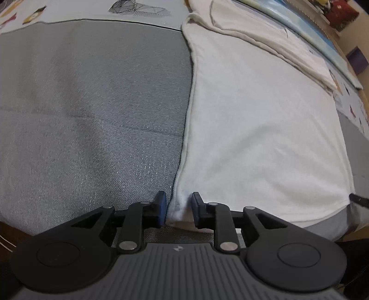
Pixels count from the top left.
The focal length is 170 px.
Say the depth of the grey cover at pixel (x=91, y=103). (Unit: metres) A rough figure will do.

approximately 0.17 metres

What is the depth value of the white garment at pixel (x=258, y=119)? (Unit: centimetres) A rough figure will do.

approximately 23 centimetres

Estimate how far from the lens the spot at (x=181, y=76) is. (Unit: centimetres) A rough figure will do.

approximately 21 centimetres

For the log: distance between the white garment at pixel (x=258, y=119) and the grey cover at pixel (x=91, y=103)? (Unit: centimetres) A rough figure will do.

approximately 22 centimetres

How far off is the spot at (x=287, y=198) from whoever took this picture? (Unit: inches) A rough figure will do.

approximately 8 inches

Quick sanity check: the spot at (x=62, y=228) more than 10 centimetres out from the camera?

no

